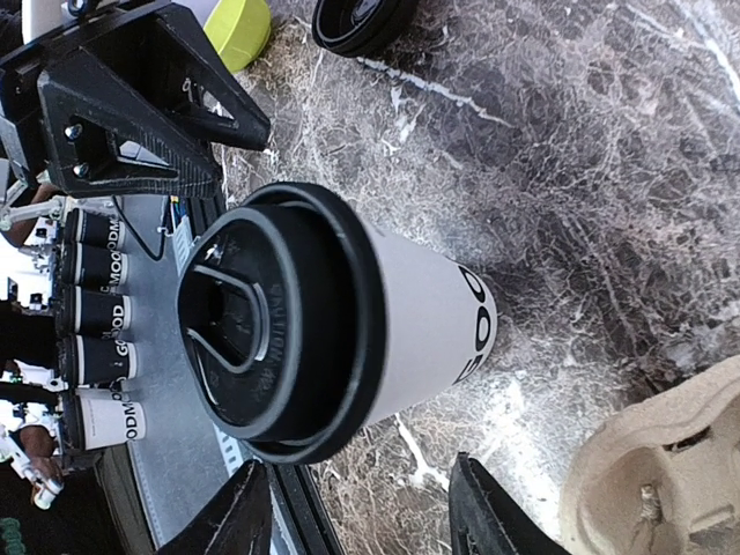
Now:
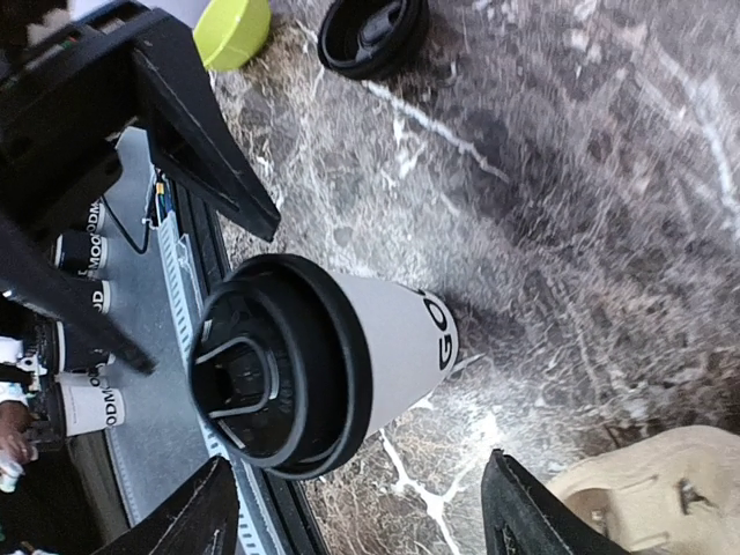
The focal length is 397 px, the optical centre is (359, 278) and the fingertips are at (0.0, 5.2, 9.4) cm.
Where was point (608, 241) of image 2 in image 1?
[623, 170]
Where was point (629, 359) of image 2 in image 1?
[665, 298]
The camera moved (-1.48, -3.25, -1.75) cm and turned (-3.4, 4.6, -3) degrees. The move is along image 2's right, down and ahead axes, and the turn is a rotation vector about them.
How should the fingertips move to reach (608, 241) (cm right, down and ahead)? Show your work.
Same point in image 1: (623, 170)
Lens distortion: too large to triangulate
Depth ≈ 16.8 cm
Right of the camera ≈ 12.3 cm
Down from the camera ≈ -1.8 cm
Offset = (right, down, depth) - fingertips = (12.3, -1.8, 16.8) - (0.0, 5.2, 9.4) = (12.3, -7.0, 7.4) cm
If I closed now, would that point be between the fingertips? no
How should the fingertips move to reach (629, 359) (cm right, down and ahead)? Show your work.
Same point in image 1: (665, 298)
Lens distortion: too large to triangulate
Depth ≈ 15.7 cm
Right of the camera ≈ 13.0 cm
Down from the camera ≈ 3.9 cm
Offset = (right, down, depth) - fingertips = (13.0, 3.9, 15.7) - (0.0, 5.2, 9.4) = (13.0, -1.3, 6.3) cm
If I closed now, would that point be between the fingertips? no
